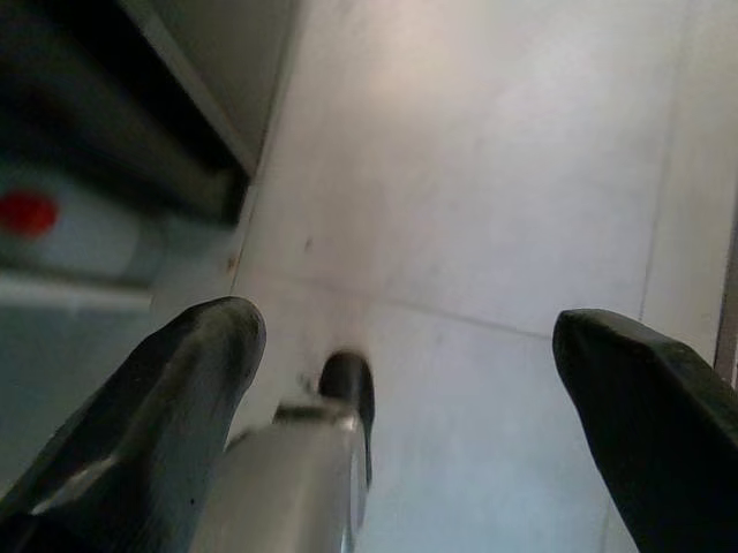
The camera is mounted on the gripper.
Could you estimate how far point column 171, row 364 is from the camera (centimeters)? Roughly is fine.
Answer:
7 centimeters from the camera.
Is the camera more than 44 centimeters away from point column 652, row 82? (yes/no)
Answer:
yes
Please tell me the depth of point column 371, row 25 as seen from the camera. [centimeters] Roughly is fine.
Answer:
It's roughly 69 centimeters from the lens.
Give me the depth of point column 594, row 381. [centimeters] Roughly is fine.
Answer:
The depth is 9 centimeters.
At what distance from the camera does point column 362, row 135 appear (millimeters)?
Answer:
Depth: 678 millimeters.
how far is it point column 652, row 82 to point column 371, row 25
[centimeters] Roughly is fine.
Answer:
Approximately 42 centimeters.
